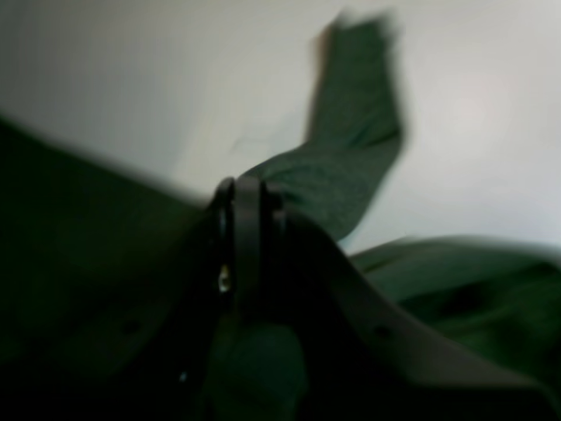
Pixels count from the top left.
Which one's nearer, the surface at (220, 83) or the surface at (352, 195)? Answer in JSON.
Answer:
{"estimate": "surface at (352, 195)"}
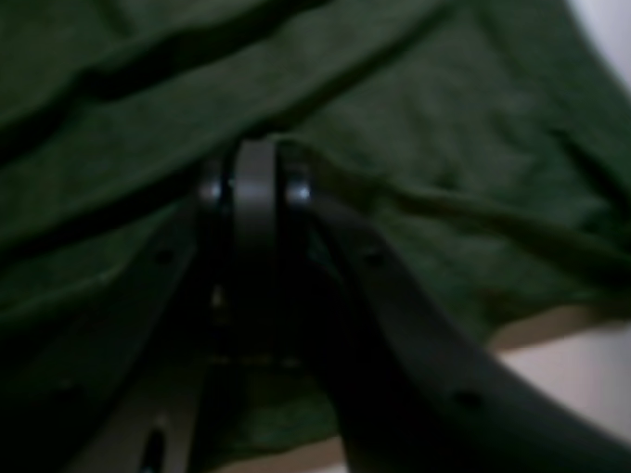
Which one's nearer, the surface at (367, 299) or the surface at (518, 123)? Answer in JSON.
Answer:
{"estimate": "surface at (367, 299)"}
